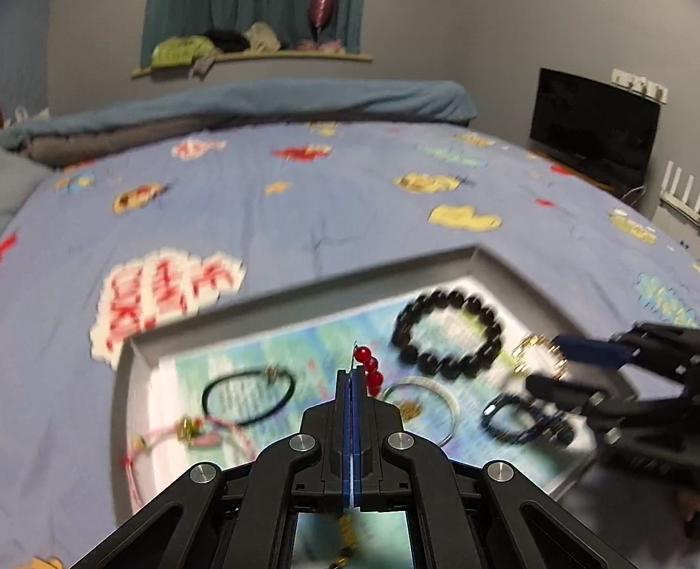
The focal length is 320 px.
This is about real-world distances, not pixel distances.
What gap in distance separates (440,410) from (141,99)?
7.364 ft

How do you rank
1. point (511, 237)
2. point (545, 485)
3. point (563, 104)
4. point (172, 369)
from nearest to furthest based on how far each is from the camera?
point (545, 485) < point (172, 369) < point (511, 237) < point (563, 104)

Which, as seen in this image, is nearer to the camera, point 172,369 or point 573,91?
point 172,369

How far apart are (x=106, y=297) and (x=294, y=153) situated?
0.491 metres

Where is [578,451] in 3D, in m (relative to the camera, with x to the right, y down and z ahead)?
(0.145, 0.103, 0.143)

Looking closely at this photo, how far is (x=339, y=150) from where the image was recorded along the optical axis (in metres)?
0.647

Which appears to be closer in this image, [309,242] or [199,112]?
[309,242]

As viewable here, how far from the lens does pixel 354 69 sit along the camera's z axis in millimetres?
1871

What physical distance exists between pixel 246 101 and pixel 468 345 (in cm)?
97.8

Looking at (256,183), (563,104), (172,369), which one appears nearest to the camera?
(172,369)

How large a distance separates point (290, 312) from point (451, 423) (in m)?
0.130

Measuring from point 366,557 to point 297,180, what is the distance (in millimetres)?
485

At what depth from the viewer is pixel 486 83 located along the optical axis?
1.704 metres

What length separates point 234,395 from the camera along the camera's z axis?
0.590 feet

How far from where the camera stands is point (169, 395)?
0.570 ft

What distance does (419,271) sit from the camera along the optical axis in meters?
0.254

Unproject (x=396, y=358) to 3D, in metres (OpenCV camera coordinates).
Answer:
(0.032, 0.050, 0.209)

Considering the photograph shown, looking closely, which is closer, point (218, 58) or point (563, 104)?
point (563, 104)

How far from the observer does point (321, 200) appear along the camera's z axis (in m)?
0.425

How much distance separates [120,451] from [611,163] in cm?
170.4

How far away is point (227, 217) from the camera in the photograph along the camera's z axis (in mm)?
377

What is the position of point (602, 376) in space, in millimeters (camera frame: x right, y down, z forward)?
(176, 61, 163)

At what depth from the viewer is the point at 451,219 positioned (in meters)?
0.388
